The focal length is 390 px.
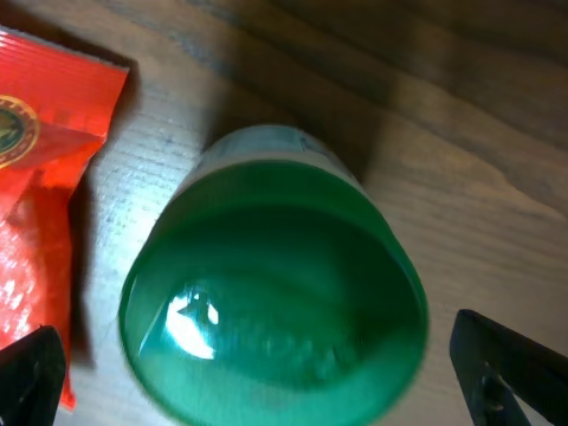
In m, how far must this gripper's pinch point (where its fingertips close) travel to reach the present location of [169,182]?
0.085

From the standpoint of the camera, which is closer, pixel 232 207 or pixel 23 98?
pixel 232 207

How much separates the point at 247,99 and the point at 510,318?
153mm

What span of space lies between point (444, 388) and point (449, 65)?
15.2 centimetres

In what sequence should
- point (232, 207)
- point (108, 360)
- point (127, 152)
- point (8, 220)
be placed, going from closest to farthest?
1. point (232, 207)
2. point (8, 220)
3. point (127, 152)
4. point (108, 360)

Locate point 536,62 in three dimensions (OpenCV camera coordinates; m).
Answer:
(0.090, -0.054, 0.145)

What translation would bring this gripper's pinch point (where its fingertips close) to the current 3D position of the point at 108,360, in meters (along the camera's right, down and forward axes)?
(-0.080, 0.040, 0.092)

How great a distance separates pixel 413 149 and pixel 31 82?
0.141m

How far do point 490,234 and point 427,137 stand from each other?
0.169 ft

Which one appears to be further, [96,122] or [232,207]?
[96,122]

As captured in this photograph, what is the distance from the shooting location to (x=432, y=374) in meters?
0.195

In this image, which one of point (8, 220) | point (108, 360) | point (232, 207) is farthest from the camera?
point (108, 360)

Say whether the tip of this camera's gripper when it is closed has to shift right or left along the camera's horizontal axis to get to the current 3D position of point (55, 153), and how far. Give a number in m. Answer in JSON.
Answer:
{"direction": "left", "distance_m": 0.067}

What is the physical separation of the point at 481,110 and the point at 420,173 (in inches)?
1.21

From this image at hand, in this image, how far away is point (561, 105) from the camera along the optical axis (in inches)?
5.93

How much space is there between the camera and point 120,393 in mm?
194

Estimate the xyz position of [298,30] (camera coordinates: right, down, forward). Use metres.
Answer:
(0.005, -0.065, 0.137)

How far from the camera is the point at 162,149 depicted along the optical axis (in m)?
0.150

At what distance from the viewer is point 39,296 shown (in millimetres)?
140

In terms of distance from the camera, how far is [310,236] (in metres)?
0.074

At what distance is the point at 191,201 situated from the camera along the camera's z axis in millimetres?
78

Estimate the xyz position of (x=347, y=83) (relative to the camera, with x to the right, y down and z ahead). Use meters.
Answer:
(0.023, -0.048, 0.144)

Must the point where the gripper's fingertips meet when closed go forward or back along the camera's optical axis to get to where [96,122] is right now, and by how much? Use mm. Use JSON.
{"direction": "forward", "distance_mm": 32}

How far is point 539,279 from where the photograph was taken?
0.177m

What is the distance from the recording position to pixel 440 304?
0.180m

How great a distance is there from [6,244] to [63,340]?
0.199 ft

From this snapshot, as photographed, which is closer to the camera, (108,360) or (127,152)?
(127,152)
